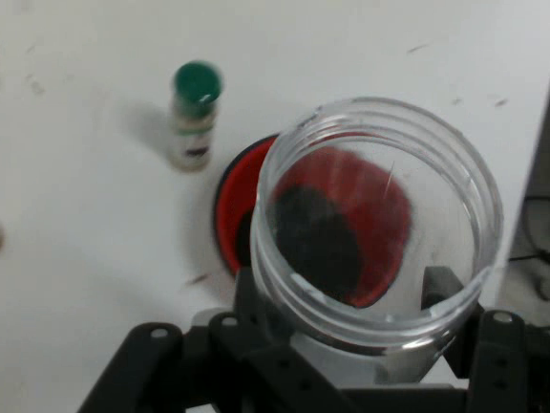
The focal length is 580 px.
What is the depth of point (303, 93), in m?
0.560
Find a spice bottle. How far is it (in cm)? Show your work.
Pixel: (198, 88)
Endpoints: (172, 113), (216, 117)
Size in the image = √((216 − 172)² + (117 − 113)²) = 44 px
Actual size ≈ 3.3 cm
Distance from the camera = focal length × actual size / size in the image = 580 × 3.3 / 44 = 43.5 cm
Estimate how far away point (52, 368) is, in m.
0.432
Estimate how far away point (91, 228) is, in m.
0.478
